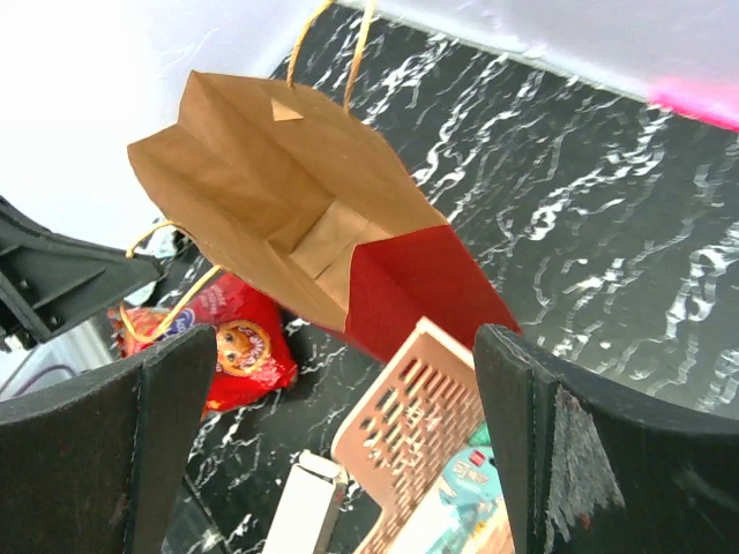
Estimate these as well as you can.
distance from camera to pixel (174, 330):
537 mm
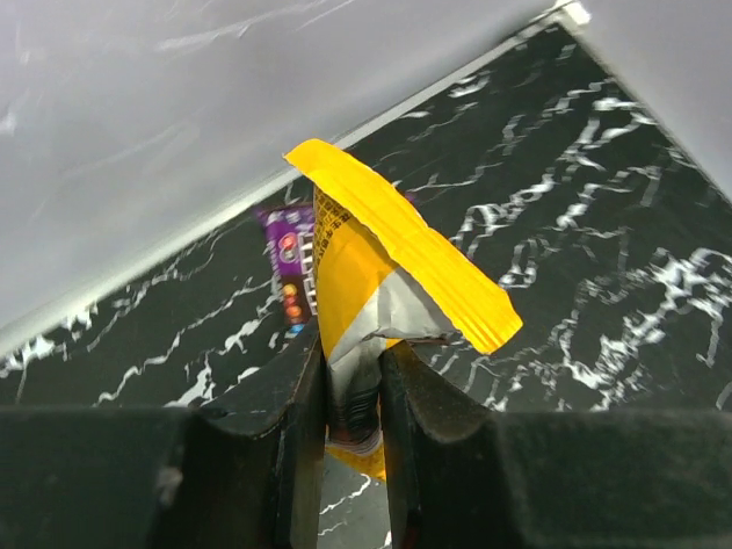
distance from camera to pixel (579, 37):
425 mm
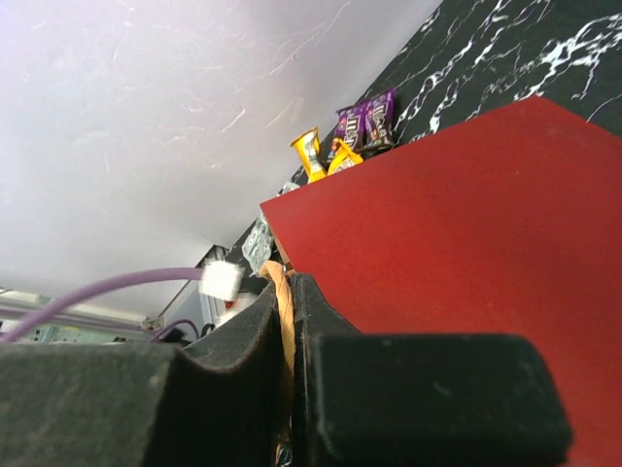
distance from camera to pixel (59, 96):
544 mm
